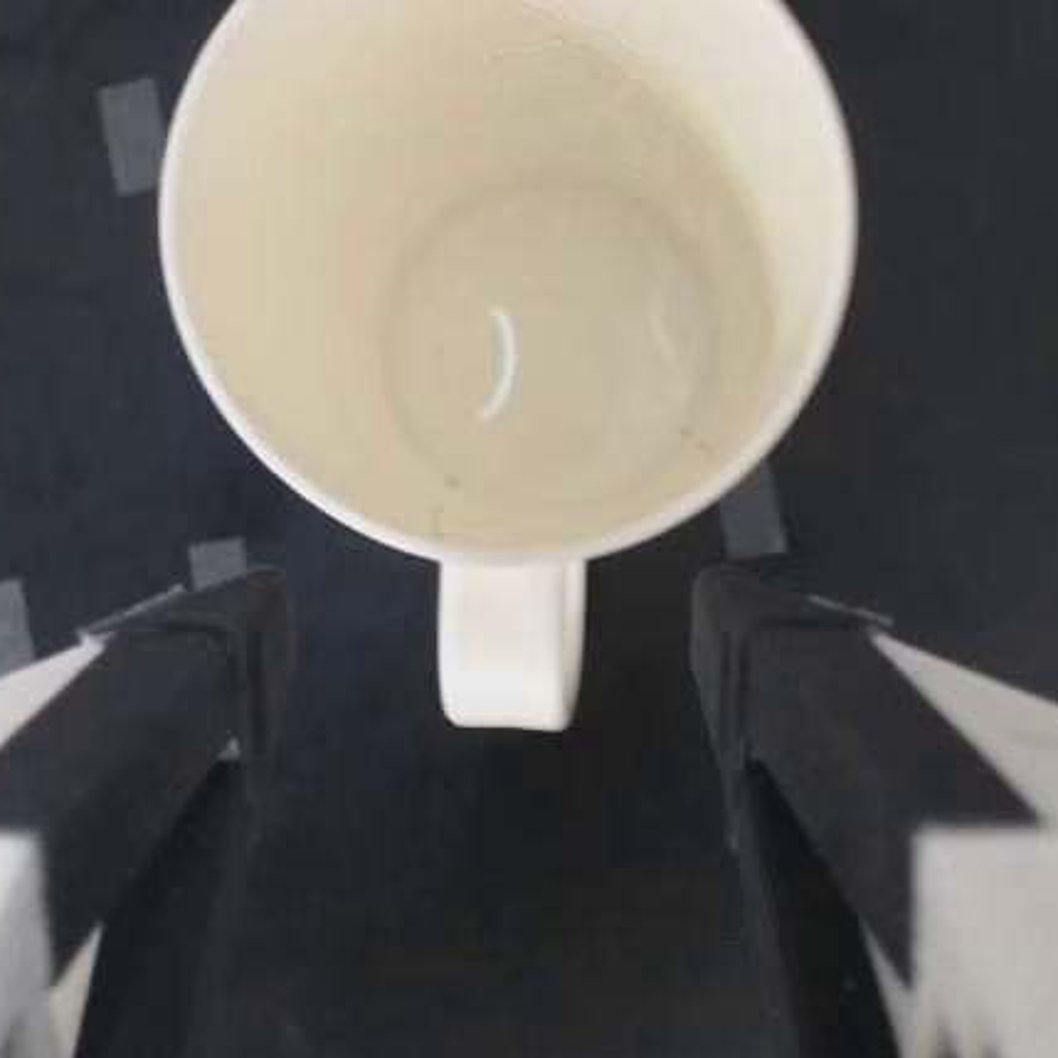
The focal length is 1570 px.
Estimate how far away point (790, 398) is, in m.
0.172
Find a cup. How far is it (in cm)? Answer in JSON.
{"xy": [509, 260], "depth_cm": 26.0}
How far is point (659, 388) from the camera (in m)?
0.257
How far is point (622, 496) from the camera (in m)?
0.246
